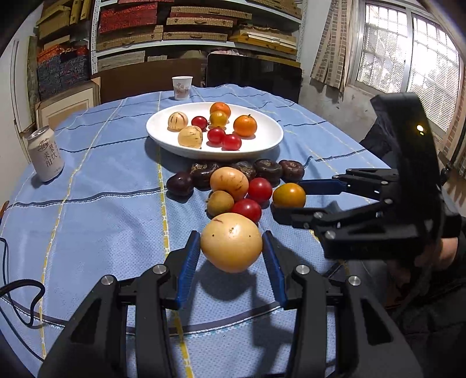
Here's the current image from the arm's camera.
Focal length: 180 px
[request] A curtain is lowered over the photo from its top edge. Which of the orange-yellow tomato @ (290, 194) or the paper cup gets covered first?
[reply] the paper cup
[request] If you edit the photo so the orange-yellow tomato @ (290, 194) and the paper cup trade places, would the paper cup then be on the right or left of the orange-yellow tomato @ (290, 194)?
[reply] right
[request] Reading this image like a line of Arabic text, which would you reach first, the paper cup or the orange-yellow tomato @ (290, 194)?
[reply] the orange-yellow tomato
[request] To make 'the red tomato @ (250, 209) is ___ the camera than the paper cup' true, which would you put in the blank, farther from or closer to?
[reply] closer to
